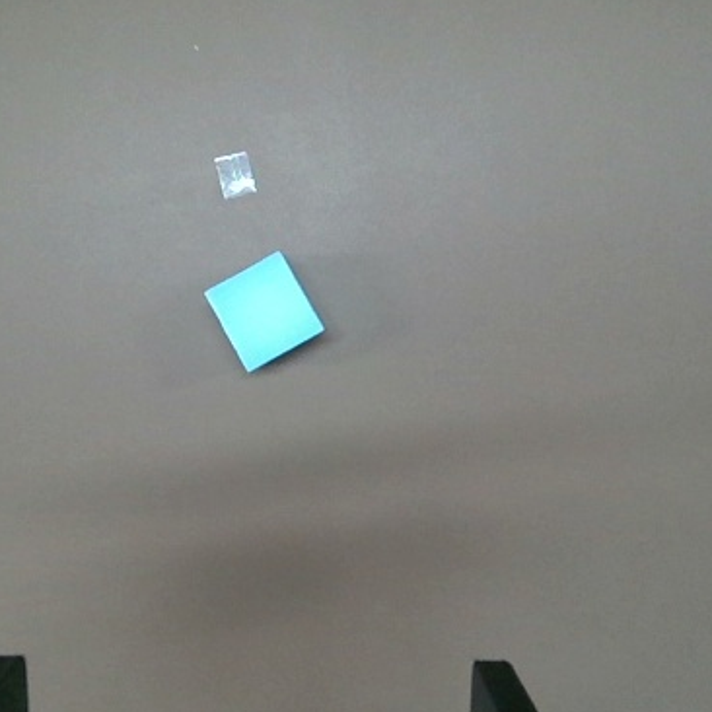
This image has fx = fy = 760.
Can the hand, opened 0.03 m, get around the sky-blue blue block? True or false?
false
